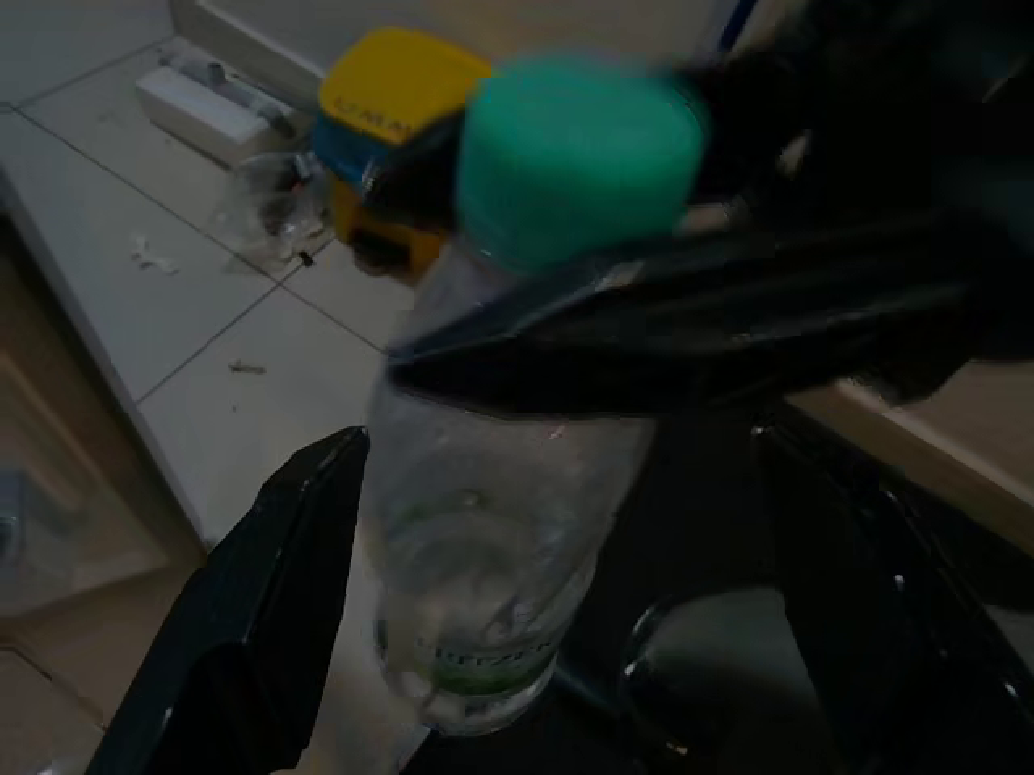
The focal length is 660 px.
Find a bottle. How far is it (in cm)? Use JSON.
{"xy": [487, 512], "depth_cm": 12.9}
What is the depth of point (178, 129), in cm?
111.0
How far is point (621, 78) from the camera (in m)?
0.08
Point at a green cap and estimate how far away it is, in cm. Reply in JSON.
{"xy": [584, 149], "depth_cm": 7.5}
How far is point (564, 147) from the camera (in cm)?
7.5
